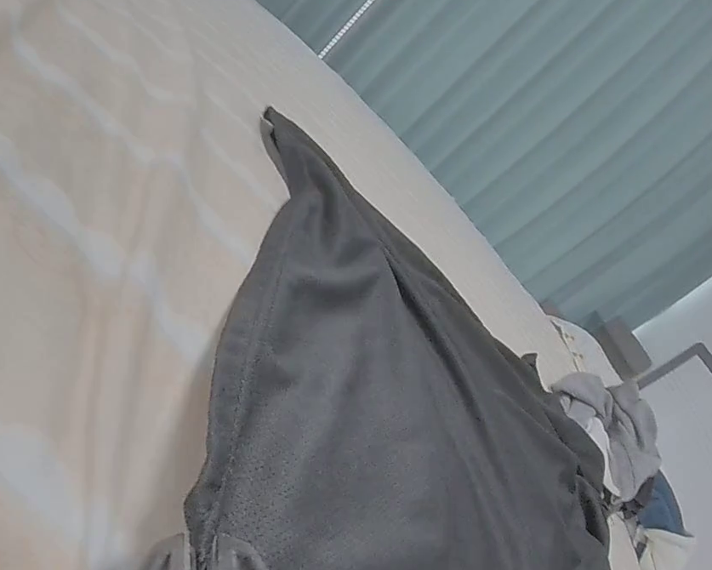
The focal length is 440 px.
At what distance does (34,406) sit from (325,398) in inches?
4.37

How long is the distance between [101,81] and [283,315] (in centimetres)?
16.0

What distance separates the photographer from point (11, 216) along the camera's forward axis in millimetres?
109

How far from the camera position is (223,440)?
0.120 m

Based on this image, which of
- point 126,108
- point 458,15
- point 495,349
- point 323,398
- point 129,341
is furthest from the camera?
point 458,15

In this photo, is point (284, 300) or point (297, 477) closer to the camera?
point (297, 477)

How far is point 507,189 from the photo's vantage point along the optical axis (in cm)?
173.1

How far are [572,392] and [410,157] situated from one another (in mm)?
729

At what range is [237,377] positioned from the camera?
0.456 ft

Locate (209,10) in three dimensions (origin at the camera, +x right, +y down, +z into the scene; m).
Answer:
(-0.179, -0.394, 0.549)

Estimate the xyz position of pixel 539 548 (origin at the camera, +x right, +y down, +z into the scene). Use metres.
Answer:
(0.144, 0.181, 0.294)

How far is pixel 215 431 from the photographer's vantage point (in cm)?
12.1

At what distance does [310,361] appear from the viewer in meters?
0.179

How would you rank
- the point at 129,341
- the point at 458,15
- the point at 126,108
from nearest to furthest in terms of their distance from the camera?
the point at 129,341 → the point at 126,108 → the point at 458,15

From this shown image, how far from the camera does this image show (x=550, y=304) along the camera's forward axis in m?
1.938

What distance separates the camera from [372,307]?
25.9 centimetres

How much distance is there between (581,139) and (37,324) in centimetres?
187.6

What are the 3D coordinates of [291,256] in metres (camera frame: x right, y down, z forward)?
(-0.031, -0.014, 0.215)

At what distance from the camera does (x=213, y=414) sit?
0.125 metres

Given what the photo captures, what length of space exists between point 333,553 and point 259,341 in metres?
0.079

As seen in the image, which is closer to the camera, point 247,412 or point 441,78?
point 247,412

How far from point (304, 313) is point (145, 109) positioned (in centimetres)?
14.2

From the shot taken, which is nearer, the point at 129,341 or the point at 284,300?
the point at 129,341
